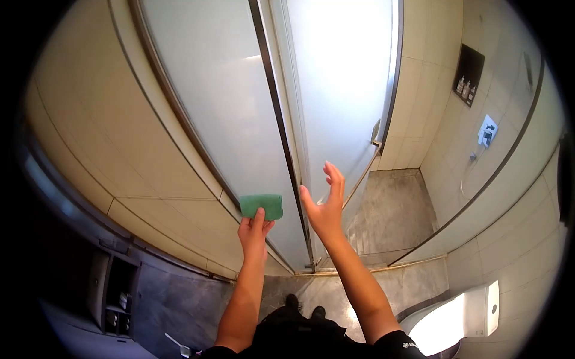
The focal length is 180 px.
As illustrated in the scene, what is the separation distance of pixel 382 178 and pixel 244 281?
6.188 feet

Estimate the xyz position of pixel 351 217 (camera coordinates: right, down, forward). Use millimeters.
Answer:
(544, 327, 1575)

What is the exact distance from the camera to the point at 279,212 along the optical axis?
0.418 m

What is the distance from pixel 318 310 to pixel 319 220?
123.9 cm

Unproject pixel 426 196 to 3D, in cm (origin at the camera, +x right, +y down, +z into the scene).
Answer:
(141.0, 16.0, 153.0)

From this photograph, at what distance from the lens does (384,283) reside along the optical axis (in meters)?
1.222

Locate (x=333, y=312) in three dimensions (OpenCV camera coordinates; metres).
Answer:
(0.341, 1.059, 1.175)

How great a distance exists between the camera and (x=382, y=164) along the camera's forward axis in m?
1.794

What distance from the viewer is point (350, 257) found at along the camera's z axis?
345 mm

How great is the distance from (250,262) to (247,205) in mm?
129

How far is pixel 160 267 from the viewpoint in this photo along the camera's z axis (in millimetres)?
1303

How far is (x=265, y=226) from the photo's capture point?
0.448 m

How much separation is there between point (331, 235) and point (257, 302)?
0.227 m

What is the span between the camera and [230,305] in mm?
342

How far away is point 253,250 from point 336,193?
214 millimetres

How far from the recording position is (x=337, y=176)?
34.6 centimetres

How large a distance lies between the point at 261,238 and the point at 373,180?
5.836 ft

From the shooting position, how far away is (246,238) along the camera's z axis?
0.397 meters
